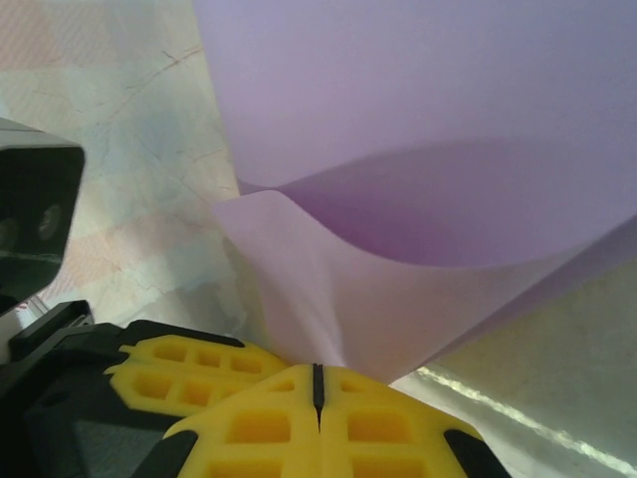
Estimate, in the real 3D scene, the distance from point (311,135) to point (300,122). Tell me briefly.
The actual distance between point (311,135) and point (300,122) is close to 0.004m.
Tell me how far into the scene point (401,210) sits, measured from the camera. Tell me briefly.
In this image, the depth of point (401,210) is roughly 0.080m.
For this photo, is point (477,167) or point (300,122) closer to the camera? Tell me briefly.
Between point (477,167) and point (300,122), the one that comes first in depth is point (477,167).
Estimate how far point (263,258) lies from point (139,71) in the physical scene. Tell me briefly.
The segment joining point (139,71) and point (263,258) has a length of 0.076m.
